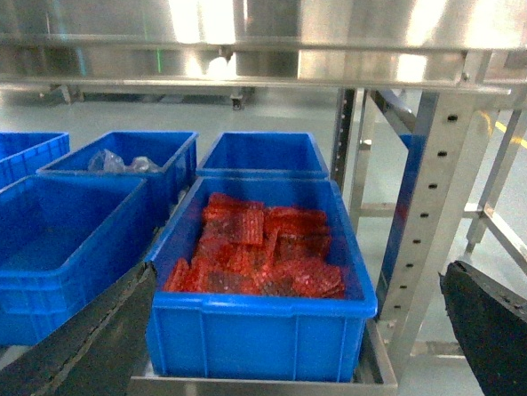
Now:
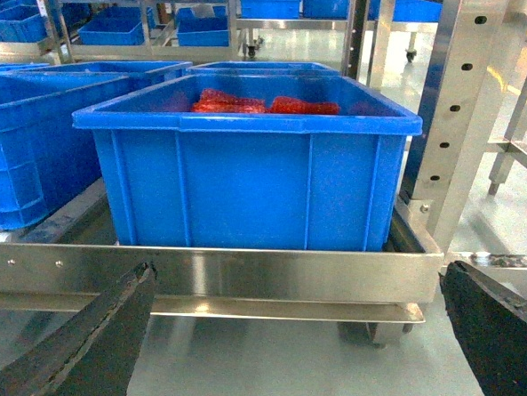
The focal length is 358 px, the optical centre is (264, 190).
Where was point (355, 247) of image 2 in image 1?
[331, 377]
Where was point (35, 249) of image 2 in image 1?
hidden
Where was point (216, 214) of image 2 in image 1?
[227, 355]
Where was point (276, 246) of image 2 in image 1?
[272, 375]
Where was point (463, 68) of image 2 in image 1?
[414, 240]
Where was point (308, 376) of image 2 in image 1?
out of view
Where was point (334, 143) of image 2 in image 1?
[314, 318]
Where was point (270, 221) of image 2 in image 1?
[268, 361]
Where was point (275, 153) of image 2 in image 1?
[271, 322]
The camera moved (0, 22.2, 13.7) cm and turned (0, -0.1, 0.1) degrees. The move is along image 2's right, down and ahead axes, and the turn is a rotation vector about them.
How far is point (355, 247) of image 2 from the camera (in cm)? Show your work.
Match in image 1: (331, 377)
Lens distortion: small
With the camera's turn undone = (331, 377) rotated by (0, 0.1, -0.1) degrees = (332, 377)
Disparity in y = 377 - 247 = 130 px
Pixels from centre = 377 - 190 = 187 px
Depth = (focal length * move down - pixels from centre * move ahead) / disparity = (358 * 22.2 - 187 * 13.7) / 130 = (7947.6 - 2561.9) / 130 = 5385.7 / 130 = 41.4 cm
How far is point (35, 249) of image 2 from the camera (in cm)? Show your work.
Match in image 1: hidden, so can't triangulate
Estimated depth: about 40.6 cm
